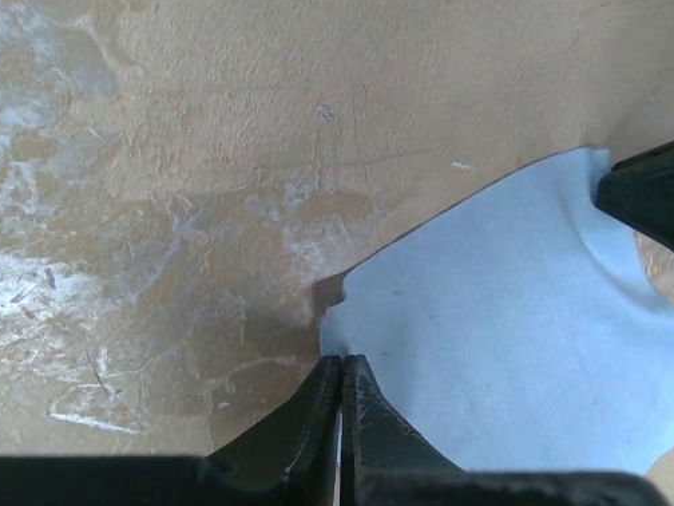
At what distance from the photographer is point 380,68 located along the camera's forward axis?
0.484 feet

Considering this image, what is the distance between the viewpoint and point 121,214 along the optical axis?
0.131m

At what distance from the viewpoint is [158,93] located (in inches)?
5.17

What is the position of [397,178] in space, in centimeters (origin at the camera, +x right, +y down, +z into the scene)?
(1.8, -2.2, 15.2)

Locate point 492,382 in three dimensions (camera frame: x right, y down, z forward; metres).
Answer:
(0.053, 0.044, 0.170)

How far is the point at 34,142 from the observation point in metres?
0.124

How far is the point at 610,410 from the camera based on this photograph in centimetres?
18.8

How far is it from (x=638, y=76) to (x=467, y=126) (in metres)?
0.072

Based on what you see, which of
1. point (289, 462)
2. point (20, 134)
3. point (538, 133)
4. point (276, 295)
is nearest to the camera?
point (289, 462)

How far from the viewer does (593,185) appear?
0.173m

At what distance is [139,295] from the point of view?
0.441 ft

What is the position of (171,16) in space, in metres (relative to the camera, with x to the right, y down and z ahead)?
(-0.040, -0.057, 0.130)

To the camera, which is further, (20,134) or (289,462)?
(20,134)

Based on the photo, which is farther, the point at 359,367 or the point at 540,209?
the point at 540,209

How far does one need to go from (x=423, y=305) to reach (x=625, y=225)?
0.083m

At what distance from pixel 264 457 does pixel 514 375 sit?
120mm

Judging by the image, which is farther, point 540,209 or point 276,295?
point 540,209

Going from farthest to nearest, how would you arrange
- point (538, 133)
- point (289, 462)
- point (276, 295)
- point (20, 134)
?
point (538, 133)
point (276, 295)
point (20, 134)
point (289, 462)

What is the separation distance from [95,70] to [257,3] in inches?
1.68

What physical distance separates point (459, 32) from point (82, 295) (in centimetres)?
12.6

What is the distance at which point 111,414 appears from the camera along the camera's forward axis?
5.31 inches

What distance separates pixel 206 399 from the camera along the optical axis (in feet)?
0.466
